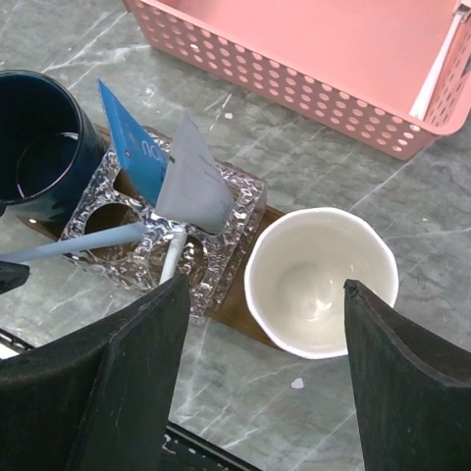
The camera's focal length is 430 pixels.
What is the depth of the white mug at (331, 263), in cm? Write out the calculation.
Actual size ≈ 8.1 cm
Opposite edges: (265, 333), (369, 225)
Size in pixels = sqrt((369 - 265)^2 + (333 - 225)^2) = 150 px
Depth = focal length * actual size / size in pixels = 430 * 8.1 / 150 = 23.2 cm
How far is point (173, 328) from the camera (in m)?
0.13
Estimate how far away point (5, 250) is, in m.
0.36
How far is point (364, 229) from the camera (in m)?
0.24
